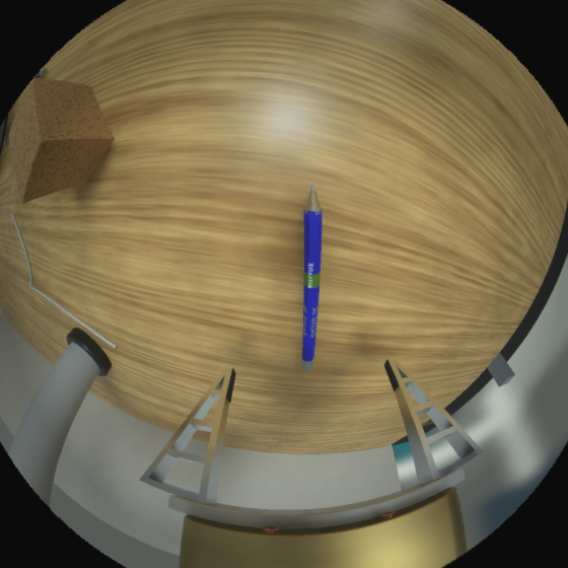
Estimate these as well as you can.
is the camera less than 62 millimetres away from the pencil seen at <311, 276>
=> no
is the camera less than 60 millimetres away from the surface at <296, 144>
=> no
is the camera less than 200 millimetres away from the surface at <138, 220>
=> yes
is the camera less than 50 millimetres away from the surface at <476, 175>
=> no
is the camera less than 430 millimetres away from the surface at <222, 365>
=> yes
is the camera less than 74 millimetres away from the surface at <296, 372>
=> no
